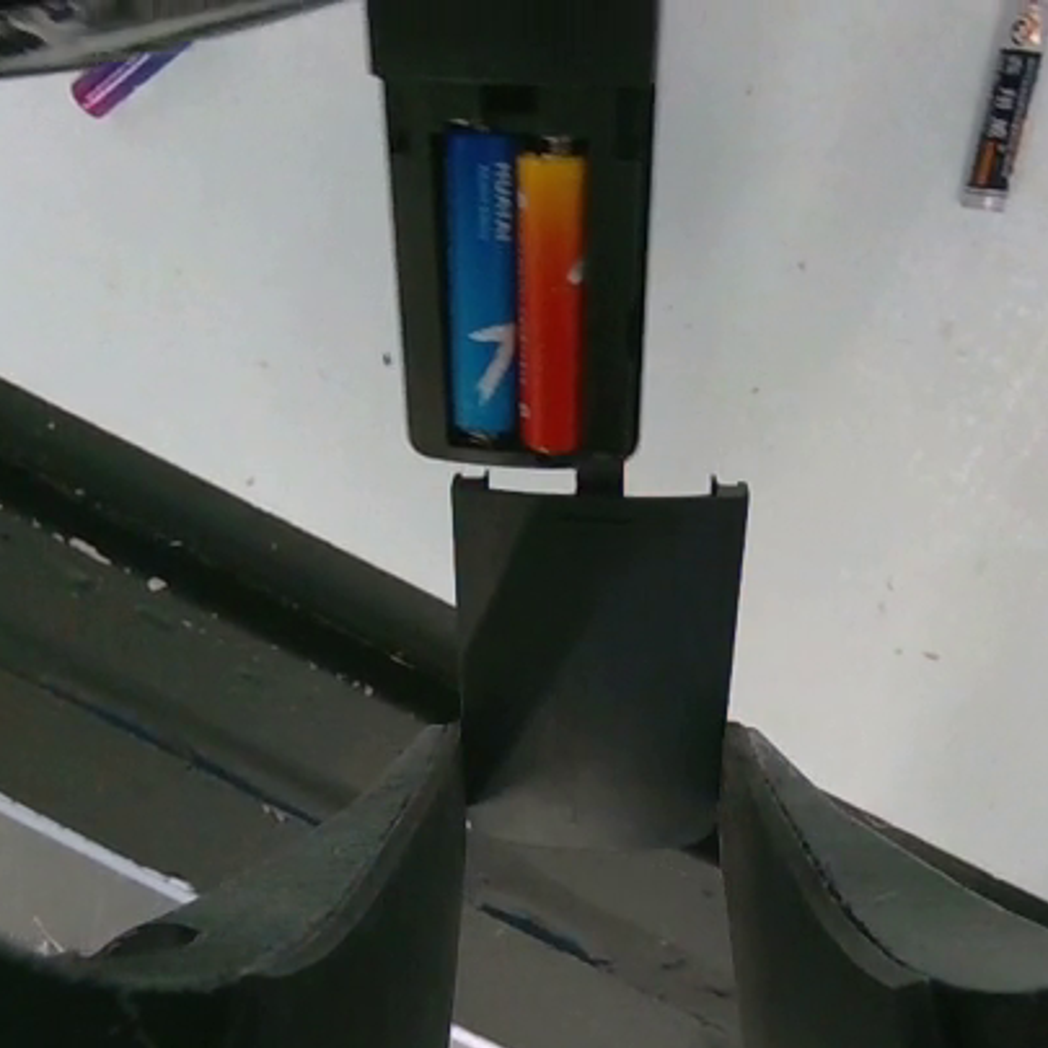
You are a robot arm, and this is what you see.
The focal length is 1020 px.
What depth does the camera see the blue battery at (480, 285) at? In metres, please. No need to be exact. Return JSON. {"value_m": 0.15}
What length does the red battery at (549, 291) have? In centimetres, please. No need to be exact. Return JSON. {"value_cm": 4}
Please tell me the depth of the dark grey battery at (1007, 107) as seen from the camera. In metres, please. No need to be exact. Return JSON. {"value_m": 0.22}
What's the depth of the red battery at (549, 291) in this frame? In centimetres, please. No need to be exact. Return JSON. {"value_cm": 14}
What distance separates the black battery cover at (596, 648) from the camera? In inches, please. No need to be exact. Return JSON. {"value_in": 5}
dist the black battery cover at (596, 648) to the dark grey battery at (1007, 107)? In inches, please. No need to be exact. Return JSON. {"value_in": 7}
